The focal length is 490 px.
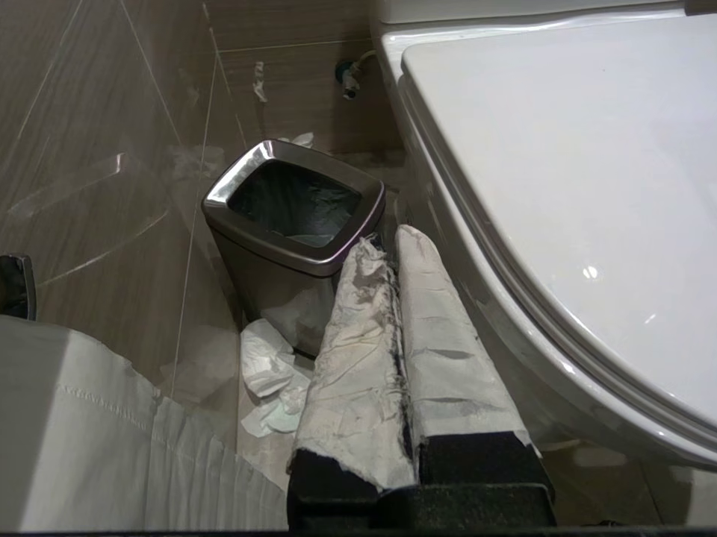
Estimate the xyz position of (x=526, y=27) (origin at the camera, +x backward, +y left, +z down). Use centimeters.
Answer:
(-63.4, -21.5, -30.9)

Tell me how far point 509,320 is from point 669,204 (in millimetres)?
170

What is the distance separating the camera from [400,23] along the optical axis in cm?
62.6

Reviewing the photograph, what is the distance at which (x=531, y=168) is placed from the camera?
1.470ft

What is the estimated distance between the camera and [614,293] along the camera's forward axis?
0.376 meters

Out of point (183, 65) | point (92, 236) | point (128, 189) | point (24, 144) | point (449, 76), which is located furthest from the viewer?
point (183, 65)

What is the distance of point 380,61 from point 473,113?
21.9 centimetres

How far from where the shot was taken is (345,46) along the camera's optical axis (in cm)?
92.0

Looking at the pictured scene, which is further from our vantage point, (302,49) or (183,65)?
(302,49)

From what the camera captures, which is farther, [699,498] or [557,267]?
[699,498]

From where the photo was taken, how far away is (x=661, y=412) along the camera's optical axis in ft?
1.123

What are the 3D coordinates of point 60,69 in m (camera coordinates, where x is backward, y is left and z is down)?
(-0.350, 0.219, -0.146)

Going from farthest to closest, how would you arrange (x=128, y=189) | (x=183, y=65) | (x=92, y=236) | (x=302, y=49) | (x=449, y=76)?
(x=302, y=49) > (x=183, y=65) > (x=449, y=76) > (x=128, y=189) > (x=92, y=236)

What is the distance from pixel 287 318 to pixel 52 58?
0.474 metres

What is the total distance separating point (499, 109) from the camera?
49.4cm

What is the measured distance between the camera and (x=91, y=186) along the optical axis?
1.263ft

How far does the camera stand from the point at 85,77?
387 millimetres

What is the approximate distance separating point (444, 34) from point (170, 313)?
0.482 metres

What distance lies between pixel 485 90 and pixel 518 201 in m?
0.153

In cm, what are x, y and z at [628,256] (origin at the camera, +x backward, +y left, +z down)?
(-39.4, -21.4, -0.9)

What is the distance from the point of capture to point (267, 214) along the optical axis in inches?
29.61

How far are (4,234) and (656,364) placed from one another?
435 millimetres
